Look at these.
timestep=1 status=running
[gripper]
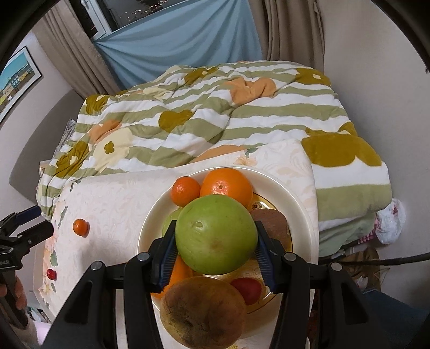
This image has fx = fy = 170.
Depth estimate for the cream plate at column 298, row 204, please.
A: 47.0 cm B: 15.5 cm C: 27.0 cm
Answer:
B: 15.5 cm
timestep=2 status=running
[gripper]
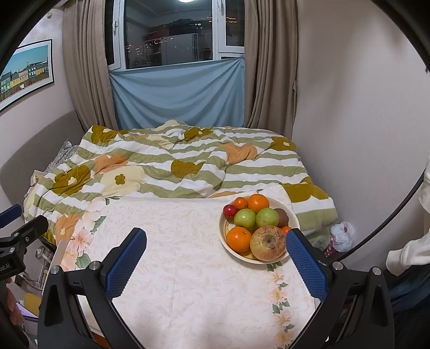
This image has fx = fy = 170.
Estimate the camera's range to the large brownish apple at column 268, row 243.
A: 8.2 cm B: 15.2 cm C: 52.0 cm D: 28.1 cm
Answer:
D: 28.1 cm
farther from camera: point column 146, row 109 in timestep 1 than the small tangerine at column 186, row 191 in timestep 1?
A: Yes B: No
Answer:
A: Yes
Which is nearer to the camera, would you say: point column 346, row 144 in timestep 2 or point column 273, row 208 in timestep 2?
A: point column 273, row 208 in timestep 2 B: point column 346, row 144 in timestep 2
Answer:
A: point column 273, row 208 in timestep 2
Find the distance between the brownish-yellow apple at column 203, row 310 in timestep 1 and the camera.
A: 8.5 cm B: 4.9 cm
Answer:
A: 8.5 cm
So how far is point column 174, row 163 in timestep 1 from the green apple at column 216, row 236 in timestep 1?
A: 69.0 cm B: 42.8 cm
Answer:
B: 42.8 cm
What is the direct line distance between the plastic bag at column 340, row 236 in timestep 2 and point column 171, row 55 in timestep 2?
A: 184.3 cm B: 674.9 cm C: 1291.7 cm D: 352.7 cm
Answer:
A: 184.3 cm
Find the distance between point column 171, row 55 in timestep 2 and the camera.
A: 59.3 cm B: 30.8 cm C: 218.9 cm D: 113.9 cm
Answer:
D: 113.9 cm
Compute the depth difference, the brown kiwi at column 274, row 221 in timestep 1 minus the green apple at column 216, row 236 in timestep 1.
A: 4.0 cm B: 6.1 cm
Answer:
B: 6.1 cm
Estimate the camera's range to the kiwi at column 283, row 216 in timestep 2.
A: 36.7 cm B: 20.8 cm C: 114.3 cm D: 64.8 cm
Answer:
A: 36.7 cm
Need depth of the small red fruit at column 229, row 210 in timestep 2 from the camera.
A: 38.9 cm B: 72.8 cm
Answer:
A: 38.9 cm
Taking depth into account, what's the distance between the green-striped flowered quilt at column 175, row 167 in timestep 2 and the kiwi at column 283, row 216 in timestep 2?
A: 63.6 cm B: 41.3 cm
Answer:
A: 63.6 cm
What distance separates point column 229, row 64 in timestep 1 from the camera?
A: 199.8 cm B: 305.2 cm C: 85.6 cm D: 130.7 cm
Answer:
C: 85.6 cm
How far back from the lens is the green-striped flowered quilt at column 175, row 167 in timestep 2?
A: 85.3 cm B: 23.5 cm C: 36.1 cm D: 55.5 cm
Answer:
A: 85.3 cm
